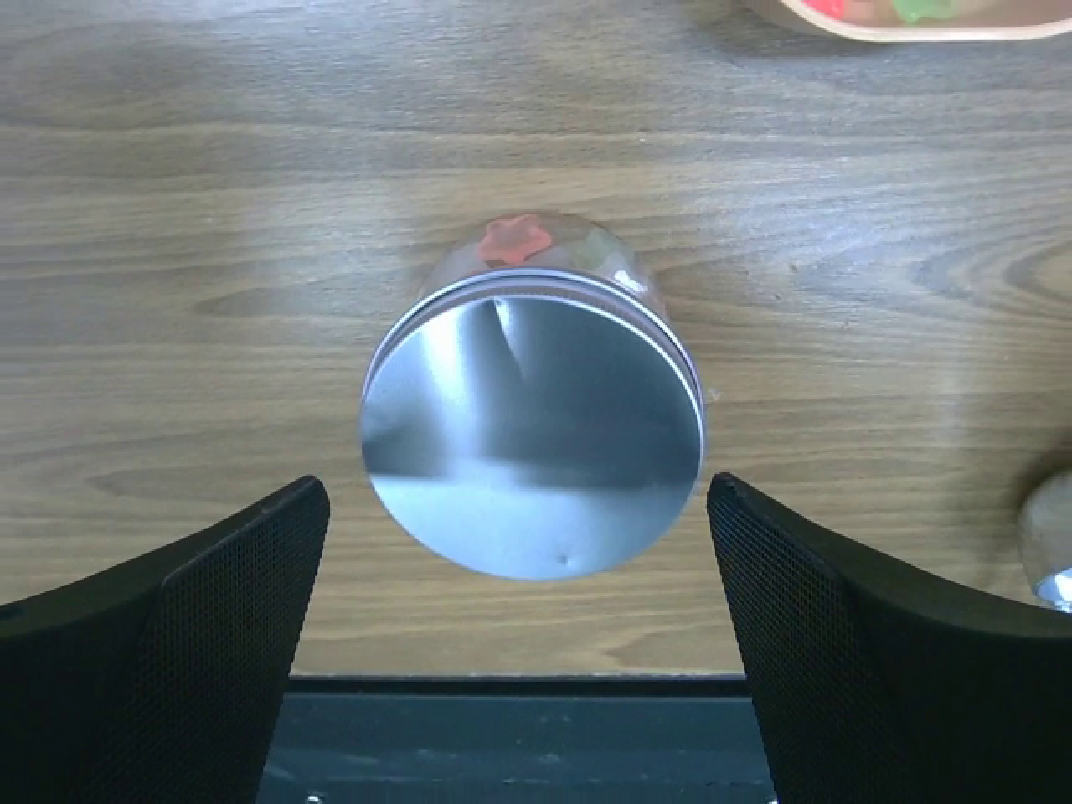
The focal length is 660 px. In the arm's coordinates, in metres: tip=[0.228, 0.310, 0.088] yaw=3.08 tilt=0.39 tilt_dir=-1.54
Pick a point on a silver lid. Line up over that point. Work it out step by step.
Silver lid: pixel (533, 409)
Spot straight below the gripper: (516, 467)
Error right in the image ≈ 0.004 m
Error up in the image ≈ 0.016 m
Image right, in the arm's axes = (cos(yaw), sin(yaw)) = (cos(3.08), sin(3.08)) = (-0.998, 0.062)
Image up, in the arm's axes = (-sin(yaw), cos(yaw)) = (-0.062, -0.998)
Move = error right × image right + error up × image up = 0.004 × (-0.998, 0.062) + 0.016 × (-0.062, -0.998) = (-0.005, -0.016) m
Target = tip + move = (0.228, 0.310) + (-0.005, -0.016) = (0.223, 0.294) m
Distance to move = √((-0.005)² + (-0.016)²) = 0.017 m
Lined up before moving (within 0.02 m)? 0.017 < 0.02, so yes
